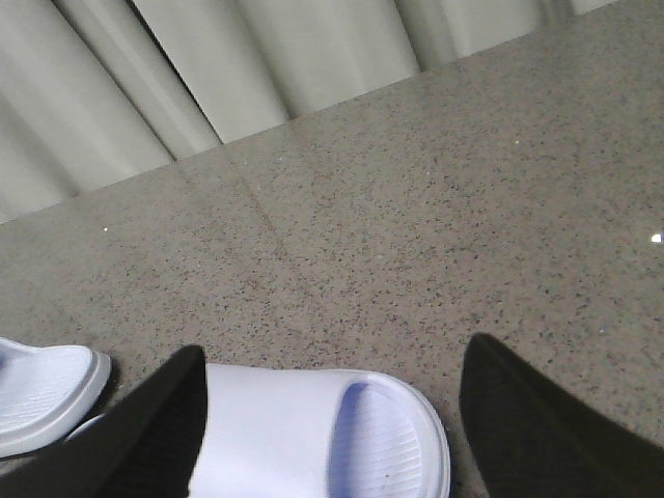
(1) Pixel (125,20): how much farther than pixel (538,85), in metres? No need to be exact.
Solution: by 0.11 m
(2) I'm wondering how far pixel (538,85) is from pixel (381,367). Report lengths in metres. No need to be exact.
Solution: The distance is about 0.31 m.
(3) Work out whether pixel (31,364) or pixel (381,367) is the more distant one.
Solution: Pixel (31,364), it's more distant.
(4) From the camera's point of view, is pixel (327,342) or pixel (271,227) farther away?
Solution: Pixel (271,227).
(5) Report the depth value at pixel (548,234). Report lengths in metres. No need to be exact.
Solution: About 0.32 m.
